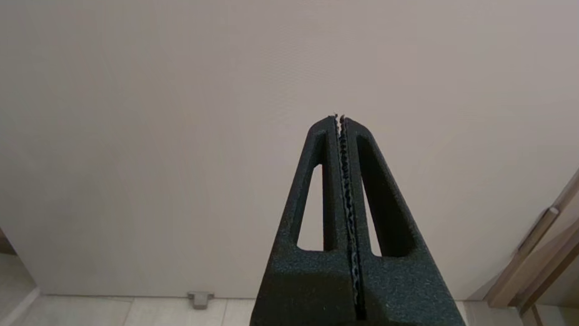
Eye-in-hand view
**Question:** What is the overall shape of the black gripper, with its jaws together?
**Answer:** A tapering wedge, narrow at the tip

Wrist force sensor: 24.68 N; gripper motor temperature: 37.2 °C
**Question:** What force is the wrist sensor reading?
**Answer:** 24.68 N

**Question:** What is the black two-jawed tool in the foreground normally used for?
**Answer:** Gripping and picking up objects

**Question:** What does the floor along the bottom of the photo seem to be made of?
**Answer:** Pale tiles

**Question:** Give me the direct distance from point (438, 11) to the small door stop at (200, 300). I need it in cm. No need to be exact.
**Answer:** Estimated: 73 cm.

